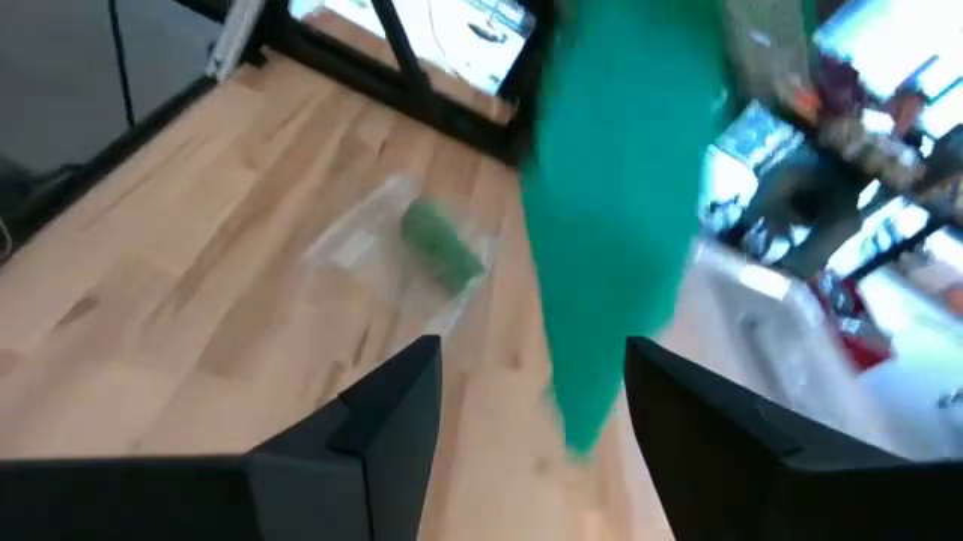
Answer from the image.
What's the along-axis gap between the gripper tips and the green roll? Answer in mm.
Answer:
385
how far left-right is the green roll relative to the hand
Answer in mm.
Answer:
left: 61
